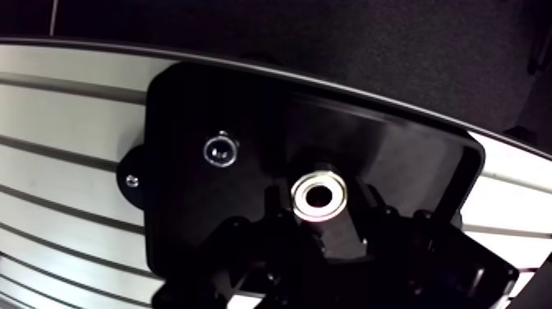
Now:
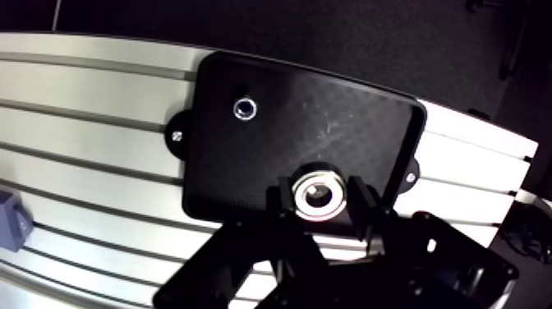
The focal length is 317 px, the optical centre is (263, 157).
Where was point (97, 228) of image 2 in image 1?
[62, 266]
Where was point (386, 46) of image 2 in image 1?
[410, 32]
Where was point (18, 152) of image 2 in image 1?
out of view
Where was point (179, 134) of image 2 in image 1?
[134, 180]
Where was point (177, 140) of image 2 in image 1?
[133, 185]
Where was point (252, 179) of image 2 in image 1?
hidden
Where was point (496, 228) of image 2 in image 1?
[533, 273]
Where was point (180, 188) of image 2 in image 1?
[143, 238]
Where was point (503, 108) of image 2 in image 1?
[530, 103]
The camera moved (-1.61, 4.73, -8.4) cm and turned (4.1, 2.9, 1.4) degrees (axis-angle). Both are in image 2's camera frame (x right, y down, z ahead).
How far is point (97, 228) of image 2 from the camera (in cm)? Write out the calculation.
Match in image 1: (62, 266)
Lens distortion: too large to triangulate
Depth ≈ 30.9 cm
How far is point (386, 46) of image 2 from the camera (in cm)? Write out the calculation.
Match in image 1: (410, 32)
Lens distortion: too large to triangulate
Depth ≈ 115.1 cm
